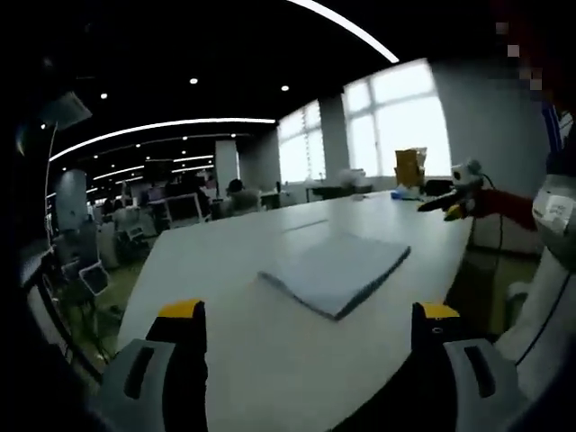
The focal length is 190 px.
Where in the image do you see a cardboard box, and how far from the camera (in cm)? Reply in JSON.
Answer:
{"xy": [409, 167], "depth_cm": 161.5}

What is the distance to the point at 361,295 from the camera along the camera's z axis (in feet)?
0.885

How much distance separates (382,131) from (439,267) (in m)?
2.855

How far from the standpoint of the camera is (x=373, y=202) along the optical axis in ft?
4.307

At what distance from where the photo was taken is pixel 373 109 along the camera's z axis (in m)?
2.601

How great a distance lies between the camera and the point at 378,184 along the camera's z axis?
112.65 inches

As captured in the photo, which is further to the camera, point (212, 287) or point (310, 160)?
point (310, 160)

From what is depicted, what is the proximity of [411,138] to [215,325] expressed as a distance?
2.893m

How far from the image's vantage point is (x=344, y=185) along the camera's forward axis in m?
2.912

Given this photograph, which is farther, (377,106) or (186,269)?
(377,106)

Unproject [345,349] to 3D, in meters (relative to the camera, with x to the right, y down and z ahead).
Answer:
(0.044, 0.147, 0.169)

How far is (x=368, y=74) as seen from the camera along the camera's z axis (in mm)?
2441

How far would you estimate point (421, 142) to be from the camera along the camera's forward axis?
83.67 inches

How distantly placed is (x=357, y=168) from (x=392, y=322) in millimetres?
3166

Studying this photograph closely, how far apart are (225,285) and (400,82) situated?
3199mm

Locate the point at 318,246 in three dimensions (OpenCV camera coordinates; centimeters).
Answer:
(3.5, 8.1, 51.9)

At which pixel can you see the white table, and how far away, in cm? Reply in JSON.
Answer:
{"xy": [225, 270], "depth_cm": 39.9}

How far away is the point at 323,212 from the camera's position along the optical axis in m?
1.047

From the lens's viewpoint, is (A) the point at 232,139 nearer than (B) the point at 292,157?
No
